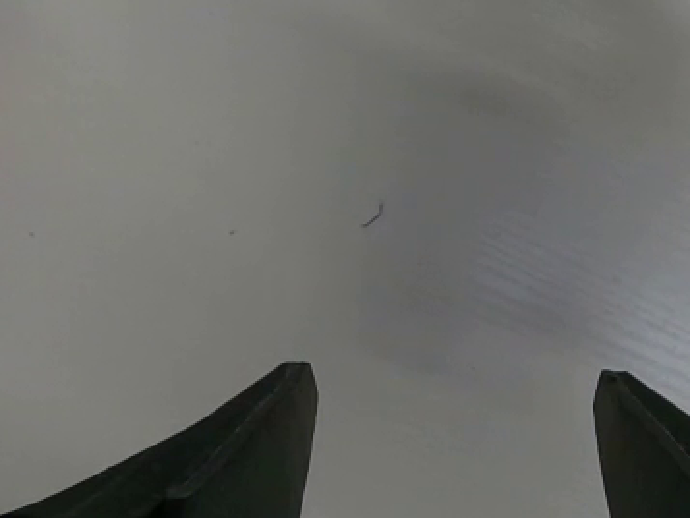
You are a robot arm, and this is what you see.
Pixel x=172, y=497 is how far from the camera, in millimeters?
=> Roughly 86 millimeters.
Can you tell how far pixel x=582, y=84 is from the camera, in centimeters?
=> 19.7 centimeters, roughly.
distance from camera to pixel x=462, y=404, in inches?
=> About 9.7 inches from the camera.
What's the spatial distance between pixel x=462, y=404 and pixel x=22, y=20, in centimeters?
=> I'd say 18.5 centimeters.
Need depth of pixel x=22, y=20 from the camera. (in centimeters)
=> Pixel x=22, y=20 sits about 25.5 centimeters away.
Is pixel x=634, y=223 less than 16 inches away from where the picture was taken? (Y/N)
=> Y
